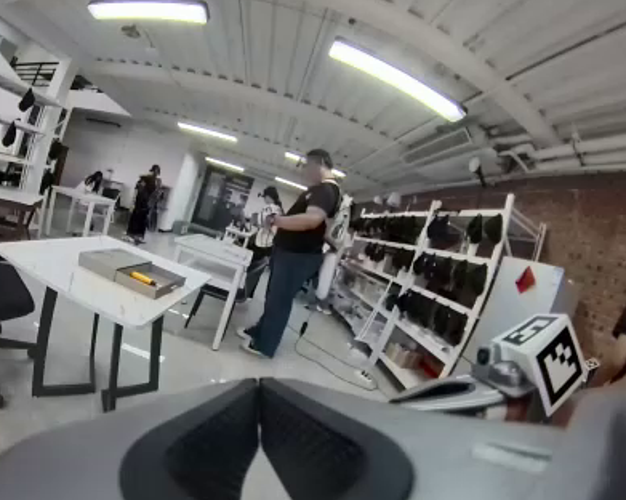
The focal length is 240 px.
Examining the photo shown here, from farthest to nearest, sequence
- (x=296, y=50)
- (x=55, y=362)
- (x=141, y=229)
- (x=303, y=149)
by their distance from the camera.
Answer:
(x=303, y=149) → (x=141, y=229) → (x=296, y=50) → (x=55, y=362)

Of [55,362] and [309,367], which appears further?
[309,367]

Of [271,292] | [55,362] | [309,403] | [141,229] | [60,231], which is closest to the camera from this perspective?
[309,403]

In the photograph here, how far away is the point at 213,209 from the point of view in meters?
4.924

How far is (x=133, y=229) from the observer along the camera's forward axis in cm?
366.2

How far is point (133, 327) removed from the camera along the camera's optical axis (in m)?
0.473

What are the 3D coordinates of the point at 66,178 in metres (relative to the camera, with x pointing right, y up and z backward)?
(-5.706, 1.875, -3.758)

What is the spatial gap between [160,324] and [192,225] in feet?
14.315

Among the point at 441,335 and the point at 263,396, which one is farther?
the point at 441,335

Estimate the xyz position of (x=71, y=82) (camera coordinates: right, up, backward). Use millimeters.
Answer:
(-3314, 2625, -2010)

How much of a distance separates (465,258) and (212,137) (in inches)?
195.91

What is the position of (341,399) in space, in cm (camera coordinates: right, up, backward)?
(1.3, -5.5, -8.3)

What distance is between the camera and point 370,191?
577.0cm

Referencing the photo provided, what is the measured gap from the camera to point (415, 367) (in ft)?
8.443

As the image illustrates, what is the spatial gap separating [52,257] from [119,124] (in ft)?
18.551

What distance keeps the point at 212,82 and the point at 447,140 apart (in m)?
3.175

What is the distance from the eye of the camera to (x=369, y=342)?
3.018 metres

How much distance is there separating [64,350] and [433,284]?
325.4cm

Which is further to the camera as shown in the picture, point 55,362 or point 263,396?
point 55,362

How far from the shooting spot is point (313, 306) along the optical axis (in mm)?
4193

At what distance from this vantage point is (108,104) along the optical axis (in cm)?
381.8

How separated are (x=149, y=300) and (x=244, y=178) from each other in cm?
481.2

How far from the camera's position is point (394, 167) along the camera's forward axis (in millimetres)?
4485
